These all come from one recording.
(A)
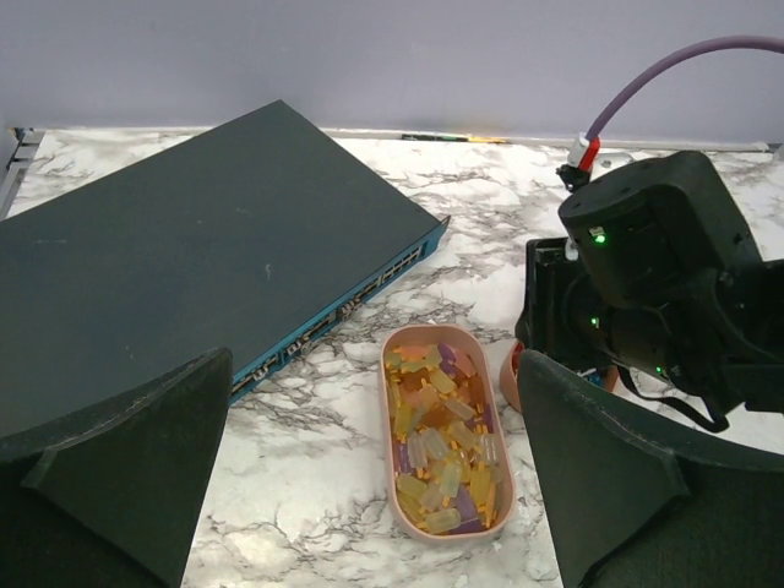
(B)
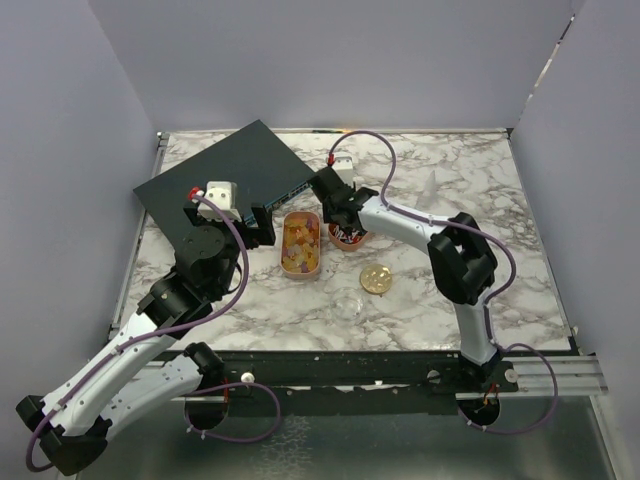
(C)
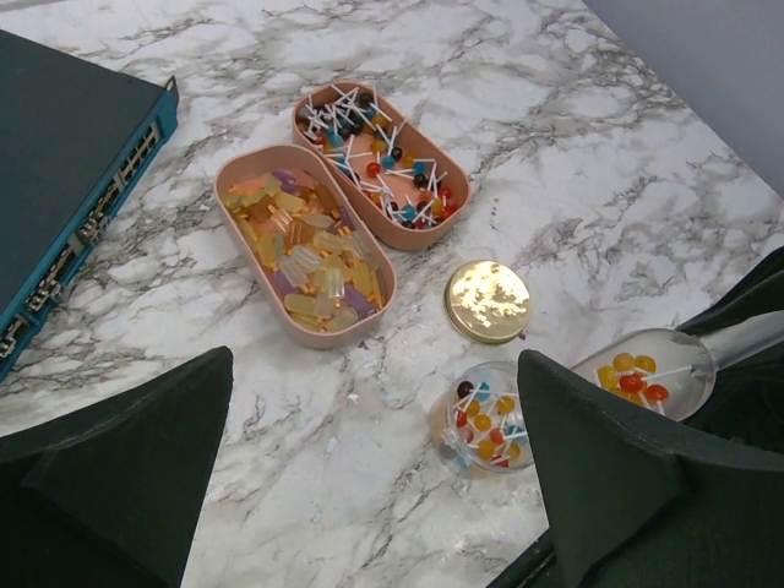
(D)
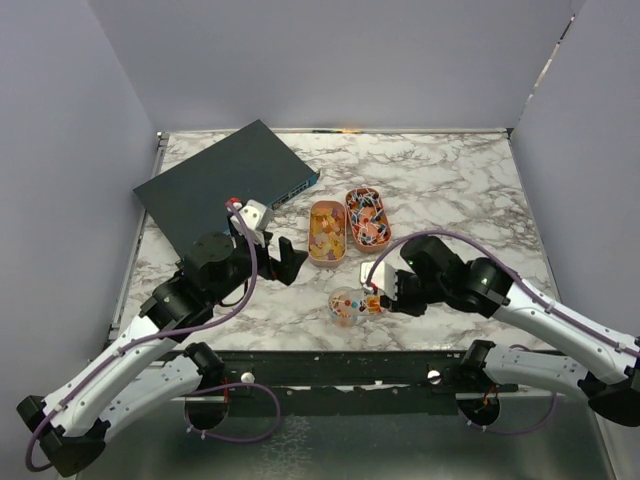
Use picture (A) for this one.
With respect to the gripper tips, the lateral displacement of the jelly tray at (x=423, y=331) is 3.3cm to the right.
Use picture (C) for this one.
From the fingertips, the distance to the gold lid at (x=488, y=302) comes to 31.8cm.
